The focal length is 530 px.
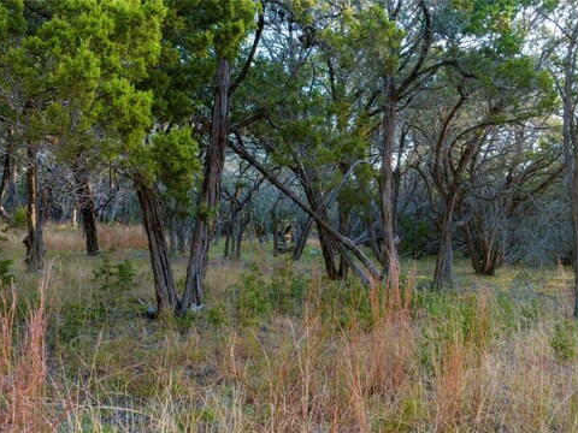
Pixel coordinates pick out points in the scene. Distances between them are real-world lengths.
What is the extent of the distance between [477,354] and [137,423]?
239 cm

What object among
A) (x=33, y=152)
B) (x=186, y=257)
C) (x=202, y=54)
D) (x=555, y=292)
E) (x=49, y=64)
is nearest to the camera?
(x=49, y=64)

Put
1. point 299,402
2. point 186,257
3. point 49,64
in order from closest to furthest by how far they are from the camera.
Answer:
point 299,402, point 49,64, point 186,257

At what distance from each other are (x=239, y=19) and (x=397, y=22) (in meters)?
4.14

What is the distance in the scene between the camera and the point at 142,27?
397 centimetres

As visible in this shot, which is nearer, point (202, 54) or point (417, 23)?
point (202, 54)

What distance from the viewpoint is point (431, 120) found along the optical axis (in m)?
10.6

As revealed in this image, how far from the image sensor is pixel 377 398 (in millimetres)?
3465

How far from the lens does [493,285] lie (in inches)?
439

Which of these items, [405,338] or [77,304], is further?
[77,304]

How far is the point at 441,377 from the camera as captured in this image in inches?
136

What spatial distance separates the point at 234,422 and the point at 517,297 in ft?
23.0

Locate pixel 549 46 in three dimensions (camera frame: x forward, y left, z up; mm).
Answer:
(8746, -4327, 2828)

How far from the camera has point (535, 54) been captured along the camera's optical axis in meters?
9.10

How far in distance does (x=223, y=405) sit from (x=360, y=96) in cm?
729

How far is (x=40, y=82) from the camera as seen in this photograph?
357 cm

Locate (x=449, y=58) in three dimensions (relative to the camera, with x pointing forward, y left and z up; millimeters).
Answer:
(7899, -2399, 2362)

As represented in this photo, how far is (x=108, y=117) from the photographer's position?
12.6 feet

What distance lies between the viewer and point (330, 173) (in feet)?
27.2

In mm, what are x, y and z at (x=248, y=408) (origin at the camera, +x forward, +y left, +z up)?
(3433, 258, -1234)

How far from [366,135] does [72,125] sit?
6.46m

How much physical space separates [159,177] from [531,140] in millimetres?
9701
